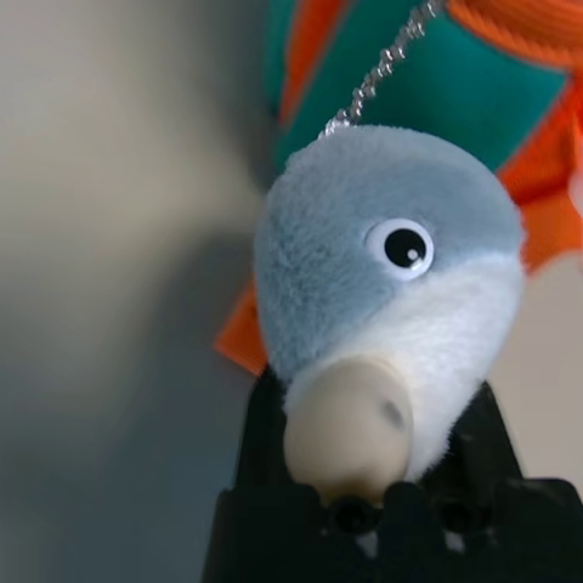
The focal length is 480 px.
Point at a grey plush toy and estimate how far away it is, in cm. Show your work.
Position in the image: (389, 239)
Endpoints: (259, 313), (514, 313)
Apparent span = 514 - 259 = 255 px
Physical span ≈ 4.6 cm
Distance from the camera = focal length · physical span / apparent span = 480 · 4.6 / 255 = 8.7 cm
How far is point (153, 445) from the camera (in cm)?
13.6
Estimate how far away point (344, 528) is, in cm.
6.3
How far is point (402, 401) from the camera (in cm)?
7.6
